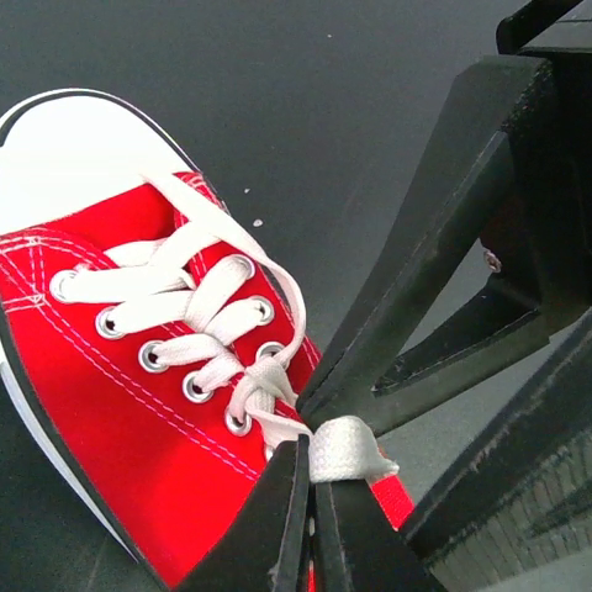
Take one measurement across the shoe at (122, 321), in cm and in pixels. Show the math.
Physical span ~ 8.5 cm
Edges: (19, 411), (235, 223)
Apparent span = sqrt((235 - 19)**2 + (411 - 223)**2) = 286 px
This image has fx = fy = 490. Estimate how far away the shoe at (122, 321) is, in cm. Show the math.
Depth = focal length * physical span / apparent span = 490 * 8.5 / 286 = 14.6 cm
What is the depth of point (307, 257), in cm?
22.4
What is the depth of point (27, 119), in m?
0.150
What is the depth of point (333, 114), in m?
0.268
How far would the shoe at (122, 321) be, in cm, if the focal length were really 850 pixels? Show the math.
Depth = focal length * physical span / apparent span = 850 * 8.5 / 286 = 25.3 cm
